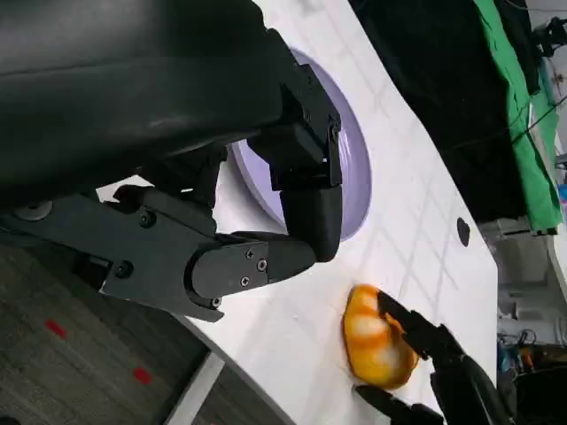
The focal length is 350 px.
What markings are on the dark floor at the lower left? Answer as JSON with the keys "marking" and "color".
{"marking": "short strips", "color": "red"}
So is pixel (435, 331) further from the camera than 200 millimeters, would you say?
Yes
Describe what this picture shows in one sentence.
Black robotic gripper parts reach over a white table holding a pale purple dish and a rounded orange-and-yellow object, with green and black material in the background.
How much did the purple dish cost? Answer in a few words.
Can't tell from the photo.
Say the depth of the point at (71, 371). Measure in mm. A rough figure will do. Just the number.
768
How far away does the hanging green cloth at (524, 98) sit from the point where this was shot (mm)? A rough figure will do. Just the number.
909
